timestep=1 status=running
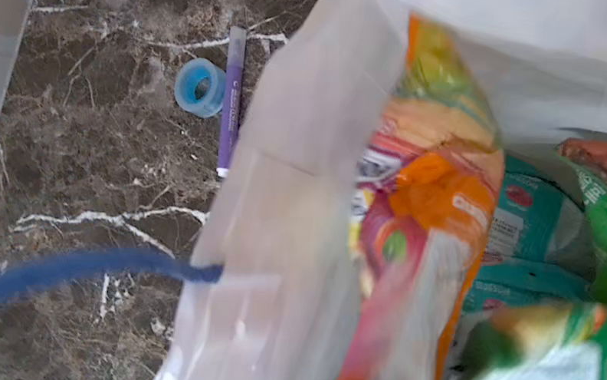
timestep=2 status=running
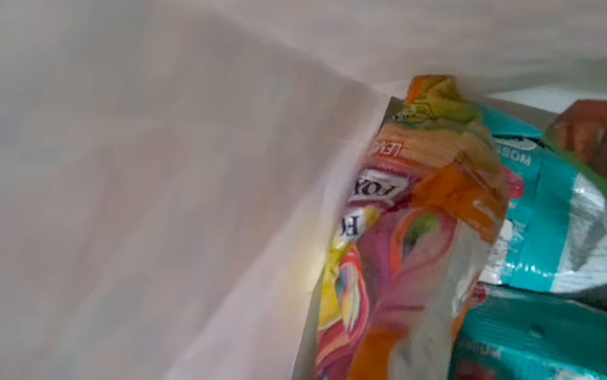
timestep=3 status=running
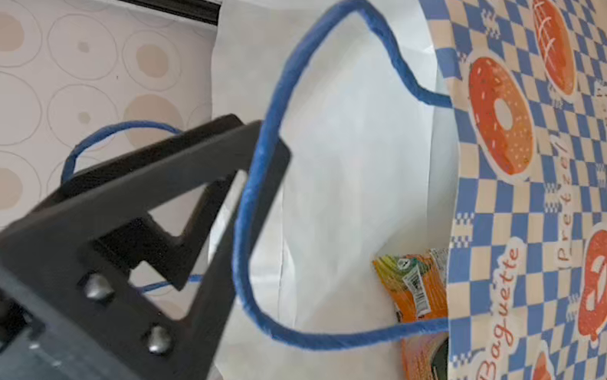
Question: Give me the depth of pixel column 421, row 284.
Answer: About 39.8 cm

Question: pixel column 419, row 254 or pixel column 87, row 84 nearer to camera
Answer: Pixel column 419, row 254

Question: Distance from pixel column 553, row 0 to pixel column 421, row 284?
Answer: About 21.7 cm

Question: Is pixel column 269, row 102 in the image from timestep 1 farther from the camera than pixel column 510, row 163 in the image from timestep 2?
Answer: No

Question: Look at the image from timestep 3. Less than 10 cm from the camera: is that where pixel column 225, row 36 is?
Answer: No

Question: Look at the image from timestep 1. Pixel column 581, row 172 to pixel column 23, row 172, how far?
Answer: About 58.1 cm

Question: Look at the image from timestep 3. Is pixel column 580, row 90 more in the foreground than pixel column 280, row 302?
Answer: Yes

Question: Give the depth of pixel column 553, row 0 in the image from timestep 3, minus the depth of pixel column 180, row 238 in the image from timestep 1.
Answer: -24.0 cm

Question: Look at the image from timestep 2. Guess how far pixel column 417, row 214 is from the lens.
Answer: About 13.9 cm

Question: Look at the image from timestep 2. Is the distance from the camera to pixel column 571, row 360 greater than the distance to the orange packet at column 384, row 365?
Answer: Yes

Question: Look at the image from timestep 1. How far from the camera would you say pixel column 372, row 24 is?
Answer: About 14.8 cm

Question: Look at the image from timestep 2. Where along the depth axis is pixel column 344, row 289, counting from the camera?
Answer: About 15.1 cm

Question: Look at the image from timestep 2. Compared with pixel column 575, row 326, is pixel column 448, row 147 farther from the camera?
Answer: No

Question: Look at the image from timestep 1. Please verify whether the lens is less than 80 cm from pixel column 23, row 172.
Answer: Yes

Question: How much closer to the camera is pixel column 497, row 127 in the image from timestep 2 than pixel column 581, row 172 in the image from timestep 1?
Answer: 4.5 cm

